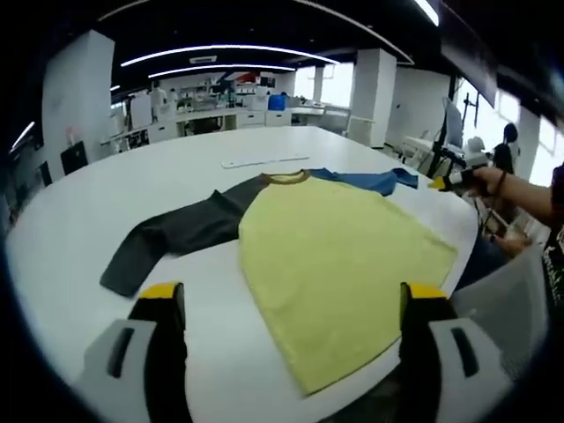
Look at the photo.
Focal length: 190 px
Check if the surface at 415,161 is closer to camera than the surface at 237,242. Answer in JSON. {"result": false}
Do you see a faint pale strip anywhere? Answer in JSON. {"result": true}
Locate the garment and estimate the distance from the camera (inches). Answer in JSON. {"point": [339, 264], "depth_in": 10}
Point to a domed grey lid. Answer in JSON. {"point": null}
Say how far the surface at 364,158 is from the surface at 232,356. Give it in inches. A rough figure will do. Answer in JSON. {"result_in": 31}
